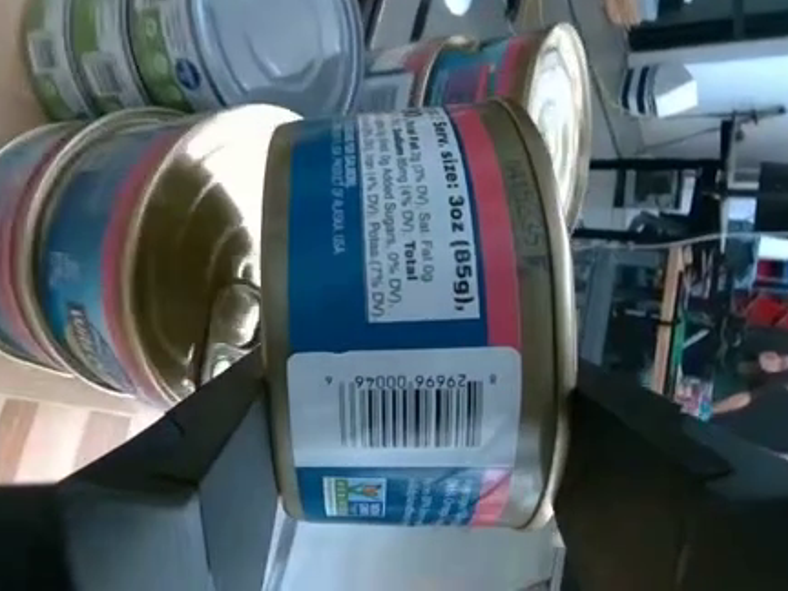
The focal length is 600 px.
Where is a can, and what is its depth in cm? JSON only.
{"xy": [418, 338], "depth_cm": 8.2}
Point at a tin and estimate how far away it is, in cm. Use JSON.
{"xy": [46, 46], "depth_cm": 20.9}
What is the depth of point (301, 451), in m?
0.09
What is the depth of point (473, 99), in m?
0.21
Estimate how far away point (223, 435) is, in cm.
6.9
